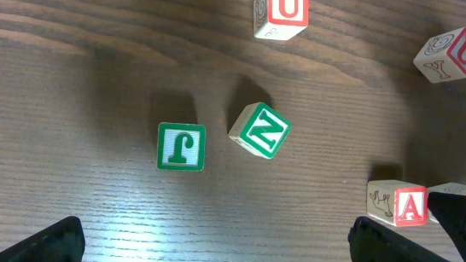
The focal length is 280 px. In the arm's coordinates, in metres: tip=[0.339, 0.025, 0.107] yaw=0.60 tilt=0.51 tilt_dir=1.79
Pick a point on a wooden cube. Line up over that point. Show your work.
Wooden cube: at (396, 197)
Spot straight below the gripper: (180, 181)
Offset right in the picture ~ 0.162 m
Offset up in the picture ~ -0.011 m
Picture right, in the arm's axes = (cos(yaw), sin(yaw)) = (cos(0.60), sin(0.60)) = (0.825, 0.565)
Picture up, in the arm's axes = (-sin(yaw), cos(yaw)) = (-0.565, 0.825)
Move = offset right * picture right + offset up * picture up = 0.162 * (0.825, 0.565) + (-0.011) * (-0.565, 0.825) = (0.140, 0.082) m
Target = tip + move = (0.339, 0.025) + (0.140, 0.082) = (0.479, 0.107) m
Distance to move = sqrt(0.140**2 + 0.082**2) = 0.162 m
Lined up already (within 0.02 m)? 0.162 >= 0.02, so no
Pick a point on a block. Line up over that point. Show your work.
Block: at (449, 57)
Spot straight below the gripper: (180, 181)
Offset right in the picture ~ 0.208 m
Offset up in the picture ~ 0.099 m
Picture right, in the arm's axes = (cos(yaw), sin(yaw)) = (cos(0.60), sin(0.60)) = (0.825, 0.565)
Picture up, in the arm's axes = (-sin(yaw), cos(yaw)) = (-0.565, 0.825)
Move = offset right * picture right + offset up * picture up = 0.208 * (0.825, 0.565) + 0.099 * (-0.565, 0.825) = (0.116, 0.199) m
Target = tip + move = (0.339, 0.025) + (0.116, 0.199) = (0.455, 0.224) m
Distance to move = sqrt(0.116**2 + 0.199**2) = 0.230 m
Lined up already (within 0.02 m)? 0.230 >= 0.02, so no
